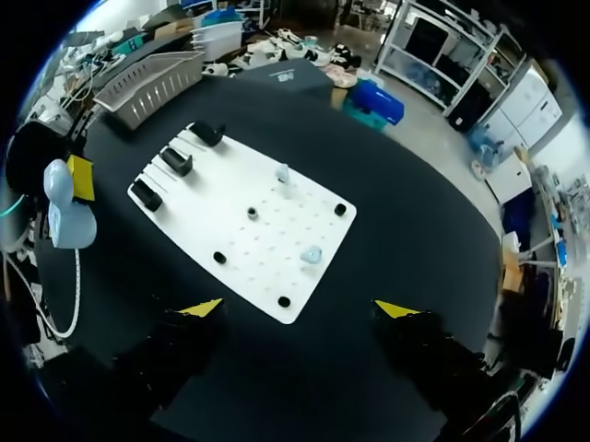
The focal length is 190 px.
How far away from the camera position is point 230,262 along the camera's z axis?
195mm

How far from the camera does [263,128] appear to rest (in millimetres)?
272

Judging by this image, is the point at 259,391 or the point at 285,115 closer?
the point at 259,391

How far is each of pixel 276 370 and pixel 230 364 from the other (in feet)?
0.166

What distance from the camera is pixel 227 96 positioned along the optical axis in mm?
300

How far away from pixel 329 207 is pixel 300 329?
0.143m

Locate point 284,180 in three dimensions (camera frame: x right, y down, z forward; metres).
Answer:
(-0.016, -0.056, 0.210)

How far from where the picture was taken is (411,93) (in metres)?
1.881

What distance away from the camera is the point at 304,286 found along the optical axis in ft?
0.642

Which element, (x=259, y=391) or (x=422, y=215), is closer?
(x=259, y=391)

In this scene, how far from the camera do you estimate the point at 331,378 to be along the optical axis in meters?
0.171

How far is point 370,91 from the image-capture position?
91.2 centimetres

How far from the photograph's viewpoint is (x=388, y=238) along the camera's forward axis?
233 millimetres

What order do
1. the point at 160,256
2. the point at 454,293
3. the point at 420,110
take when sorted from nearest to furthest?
the point at 160,256, the point at 454,293, the point at 420,110

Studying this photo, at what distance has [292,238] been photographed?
0.212m

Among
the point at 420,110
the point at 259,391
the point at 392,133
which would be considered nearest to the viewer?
the point at 259,391

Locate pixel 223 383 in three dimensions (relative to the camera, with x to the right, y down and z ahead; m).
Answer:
(-0.084, 0.171, 0.156)

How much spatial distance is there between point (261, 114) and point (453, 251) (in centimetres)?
39.2

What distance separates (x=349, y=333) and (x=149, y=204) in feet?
0.912

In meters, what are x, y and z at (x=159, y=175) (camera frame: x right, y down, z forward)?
(-0.201, -0.080, 0.218)

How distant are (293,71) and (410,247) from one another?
2.326 feet

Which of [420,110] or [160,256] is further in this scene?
[420,110]

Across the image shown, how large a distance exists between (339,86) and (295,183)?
82.9 cm
